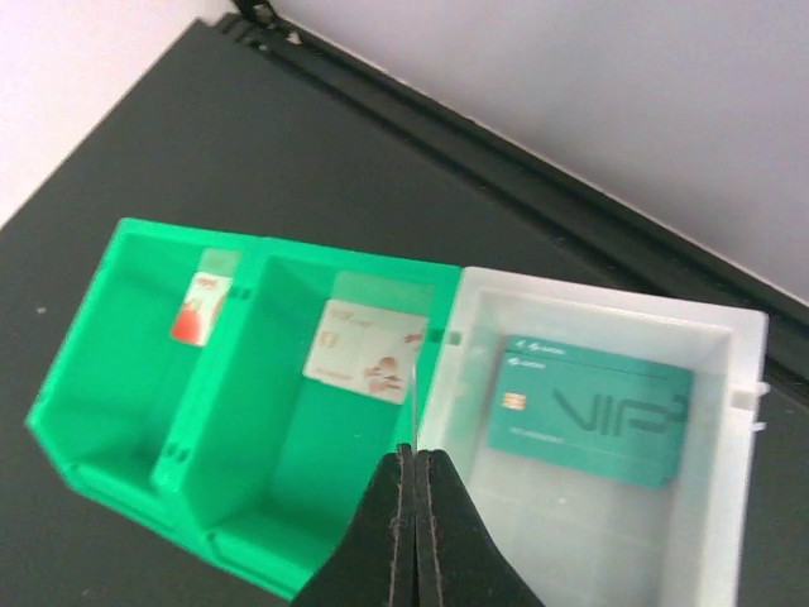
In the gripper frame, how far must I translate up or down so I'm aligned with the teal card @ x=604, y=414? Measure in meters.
0.090 m down
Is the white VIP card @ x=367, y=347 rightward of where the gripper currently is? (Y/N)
N
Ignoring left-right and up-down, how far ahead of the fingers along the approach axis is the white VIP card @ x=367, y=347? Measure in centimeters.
20.0 cm
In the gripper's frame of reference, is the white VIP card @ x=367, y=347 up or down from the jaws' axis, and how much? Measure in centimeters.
9.0 cm down
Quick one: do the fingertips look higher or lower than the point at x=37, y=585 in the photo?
higher
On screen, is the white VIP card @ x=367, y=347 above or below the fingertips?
above
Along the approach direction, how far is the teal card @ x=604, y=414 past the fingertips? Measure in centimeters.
13.4 cm
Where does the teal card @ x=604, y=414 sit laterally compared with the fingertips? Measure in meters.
0.100 m right
